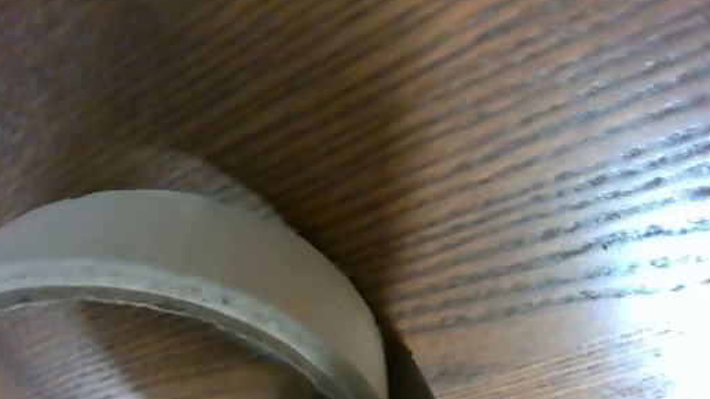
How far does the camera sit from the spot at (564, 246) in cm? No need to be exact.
8 cm

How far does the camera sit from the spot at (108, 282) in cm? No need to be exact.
6 cm

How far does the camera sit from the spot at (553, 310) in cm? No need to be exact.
9 cm

